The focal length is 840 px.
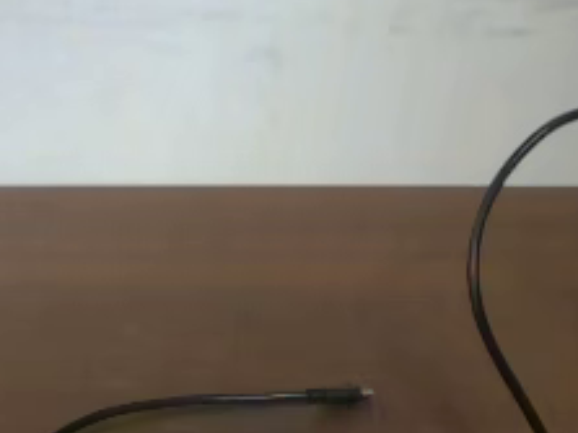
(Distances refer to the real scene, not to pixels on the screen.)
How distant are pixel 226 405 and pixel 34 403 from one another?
0.306 ft

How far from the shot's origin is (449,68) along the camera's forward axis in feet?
1.920

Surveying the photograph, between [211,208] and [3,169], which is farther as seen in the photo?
[3,169]

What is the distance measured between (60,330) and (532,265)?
0.277 metres

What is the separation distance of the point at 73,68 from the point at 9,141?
78 mm

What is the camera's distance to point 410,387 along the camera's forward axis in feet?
1.324

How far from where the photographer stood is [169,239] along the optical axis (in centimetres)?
56.6

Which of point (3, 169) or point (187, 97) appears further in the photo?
point (3, 169)

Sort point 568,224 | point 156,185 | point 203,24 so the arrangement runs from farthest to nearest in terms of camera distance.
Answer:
point 156,185, point 203,24, point 568,224

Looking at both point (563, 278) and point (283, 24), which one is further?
point (283, 24)

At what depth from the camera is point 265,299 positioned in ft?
1.601

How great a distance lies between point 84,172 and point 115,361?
0.244 metres

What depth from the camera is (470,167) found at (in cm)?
61.3

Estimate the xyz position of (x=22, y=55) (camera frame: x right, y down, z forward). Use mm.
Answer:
(-183, -111, 619)

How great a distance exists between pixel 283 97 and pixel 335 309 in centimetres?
19.4

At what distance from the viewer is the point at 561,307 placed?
46.2 cm

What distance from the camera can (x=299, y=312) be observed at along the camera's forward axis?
0.474 m

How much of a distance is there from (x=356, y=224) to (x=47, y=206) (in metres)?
0.223

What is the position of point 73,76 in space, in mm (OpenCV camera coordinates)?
(-149, -97, 620)

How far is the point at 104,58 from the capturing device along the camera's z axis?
61.2 cm

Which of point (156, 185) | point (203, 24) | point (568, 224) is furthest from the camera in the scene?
point (156, 185)

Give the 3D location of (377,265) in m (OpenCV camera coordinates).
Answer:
(0.055, 0.031, 0.516)

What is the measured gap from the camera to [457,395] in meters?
0.395
